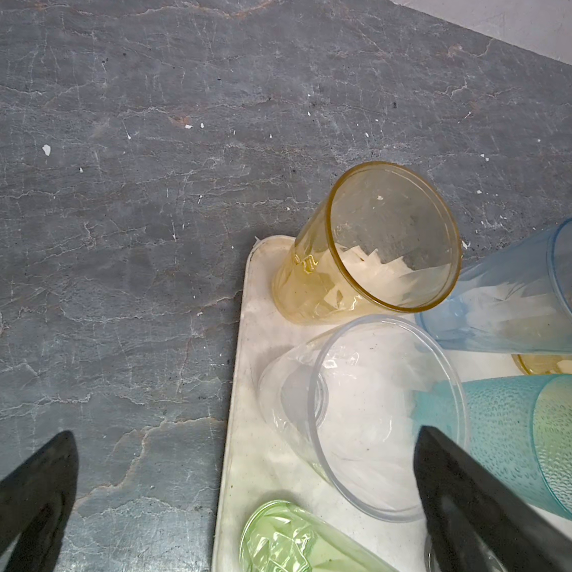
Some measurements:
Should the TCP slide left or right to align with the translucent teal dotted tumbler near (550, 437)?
right

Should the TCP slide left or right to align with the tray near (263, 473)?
right

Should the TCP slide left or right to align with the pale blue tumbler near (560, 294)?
right

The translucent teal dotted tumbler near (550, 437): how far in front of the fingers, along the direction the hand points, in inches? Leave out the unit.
2.9

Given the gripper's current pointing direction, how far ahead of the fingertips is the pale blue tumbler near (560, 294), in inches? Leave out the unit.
4.3

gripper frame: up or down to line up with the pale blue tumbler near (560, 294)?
down

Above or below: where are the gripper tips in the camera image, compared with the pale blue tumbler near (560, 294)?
Below

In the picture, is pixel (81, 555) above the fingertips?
No

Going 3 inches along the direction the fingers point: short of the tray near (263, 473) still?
Yes

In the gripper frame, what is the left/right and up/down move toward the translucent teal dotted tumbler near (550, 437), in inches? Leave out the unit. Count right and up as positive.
(7.1, -3.6)

